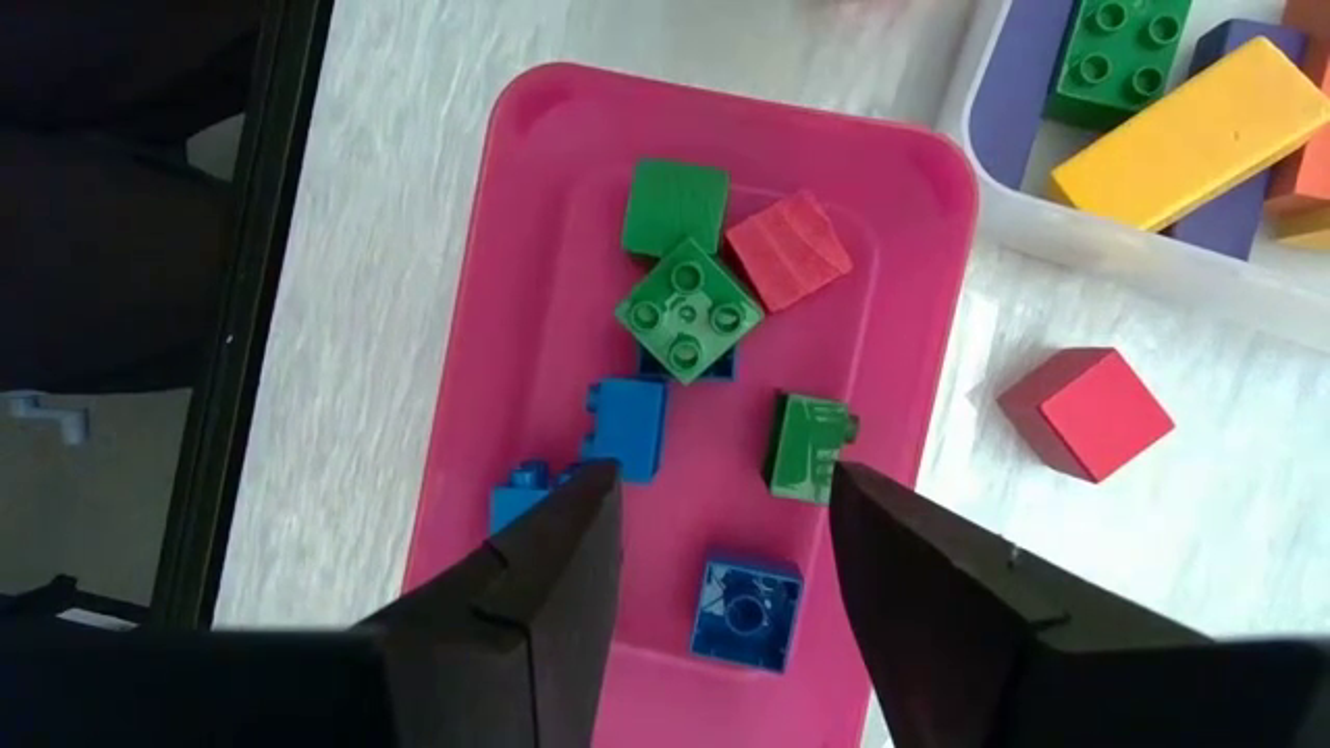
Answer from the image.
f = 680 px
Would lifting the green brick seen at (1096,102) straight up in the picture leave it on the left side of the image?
no
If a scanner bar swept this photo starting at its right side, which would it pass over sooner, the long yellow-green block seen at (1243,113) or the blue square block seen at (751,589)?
the long yellow-green block
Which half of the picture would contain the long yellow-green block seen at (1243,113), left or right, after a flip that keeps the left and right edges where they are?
right
